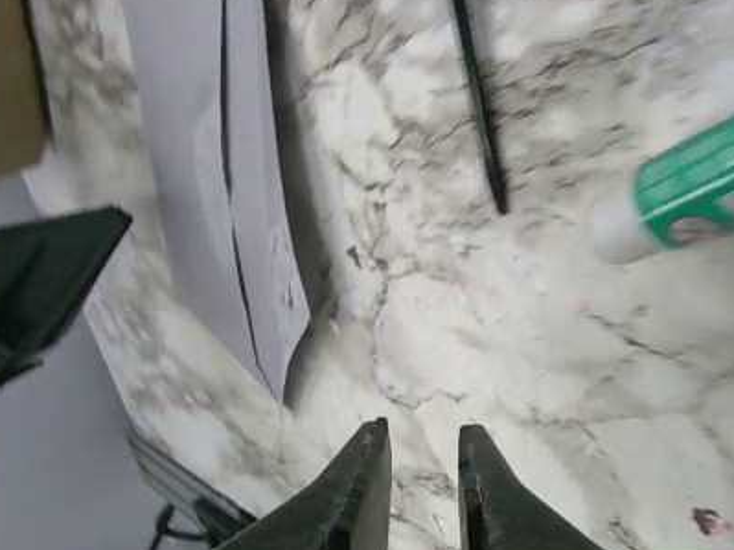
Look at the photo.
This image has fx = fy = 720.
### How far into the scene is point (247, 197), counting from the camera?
33.1 cm

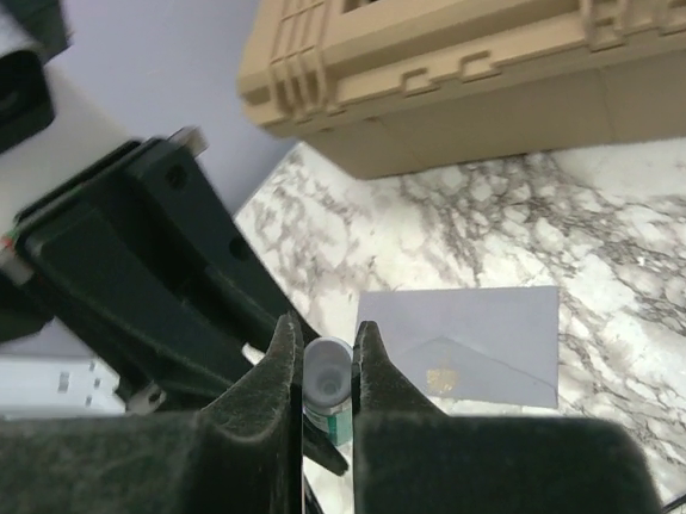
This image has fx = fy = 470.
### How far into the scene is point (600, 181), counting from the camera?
43.8 cm

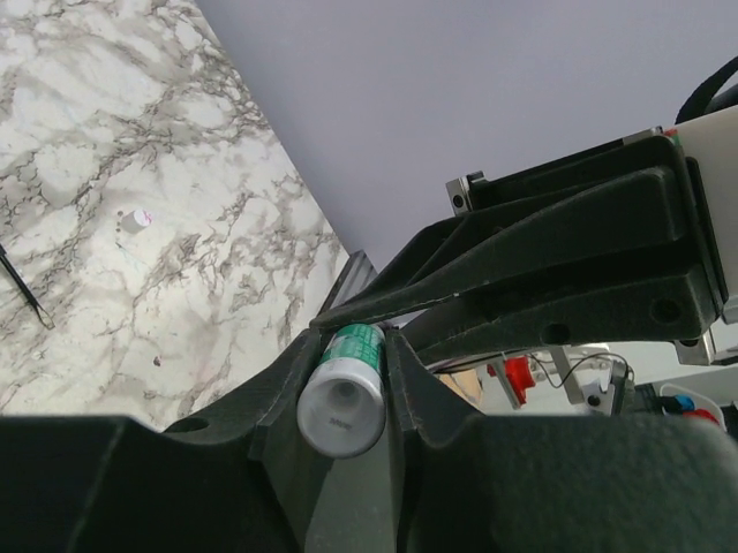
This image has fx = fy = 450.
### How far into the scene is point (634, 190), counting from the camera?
12.9 cm

